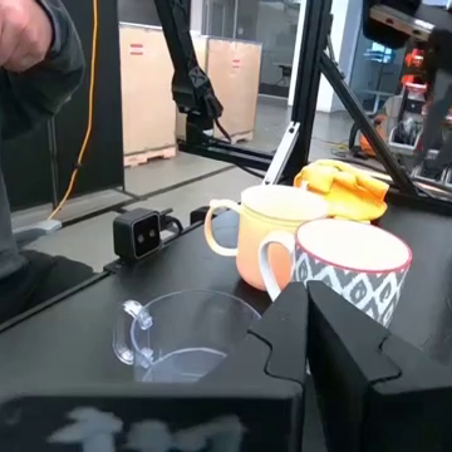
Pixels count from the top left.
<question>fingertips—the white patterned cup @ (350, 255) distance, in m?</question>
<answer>0.17</answer>
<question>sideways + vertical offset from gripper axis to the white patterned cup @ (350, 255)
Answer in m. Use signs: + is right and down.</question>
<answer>(0.05, 0.06)</answer>
